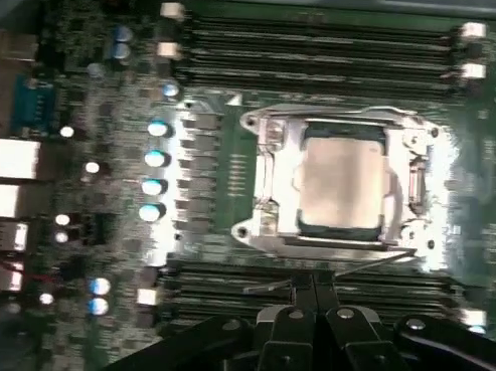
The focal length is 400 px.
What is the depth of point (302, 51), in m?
0.205
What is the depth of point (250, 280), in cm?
19.3
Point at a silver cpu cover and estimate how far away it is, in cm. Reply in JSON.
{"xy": [341, 170], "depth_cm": 19.4}
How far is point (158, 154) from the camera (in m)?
0.192
